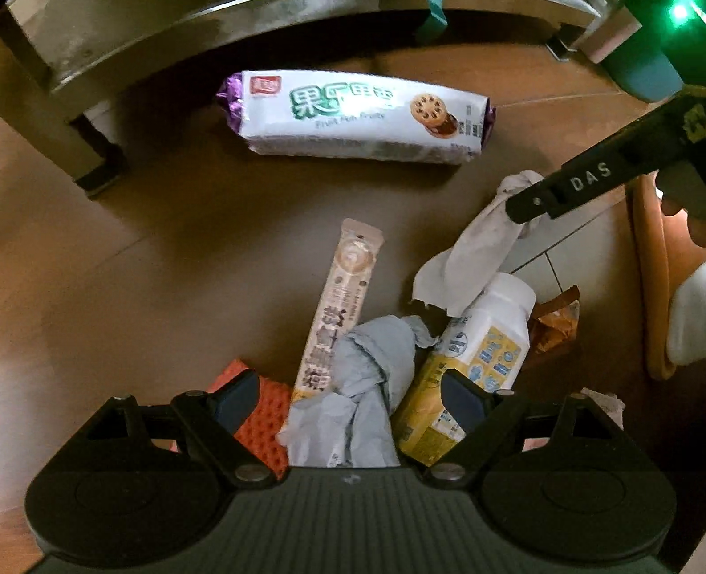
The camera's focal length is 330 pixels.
How far away does point (390,88) sit from the point where this was shot?
Options: 3 inches | 7 inches | 5 inches | 2 inches

7 inches

Compare point (487,282) with point (115,58): which one is closer to the camera?
Options: point (487,282) | point (115,58)

point (115,58)

How much is the distance from point (115,58) to point (202,143)?
Options: 4 inches | 9 inches

4 inches

